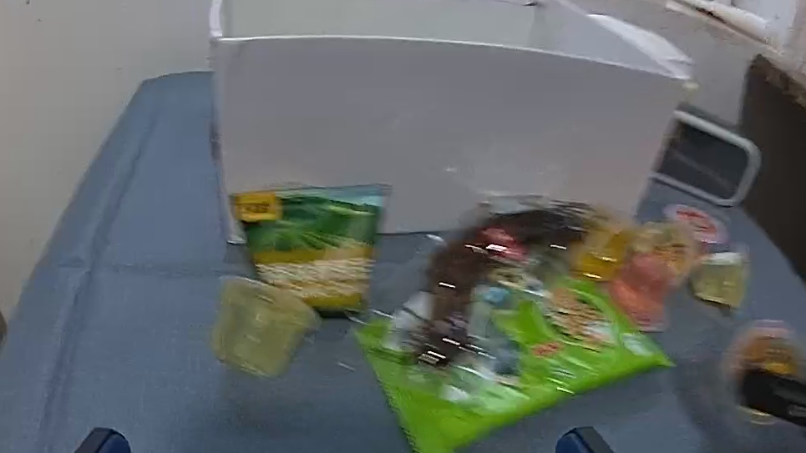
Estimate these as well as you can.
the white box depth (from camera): 26.0 cm
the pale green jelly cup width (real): 4.0 cm
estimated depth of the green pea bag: 23.1 cm
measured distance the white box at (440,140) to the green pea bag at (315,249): 9.2 cm
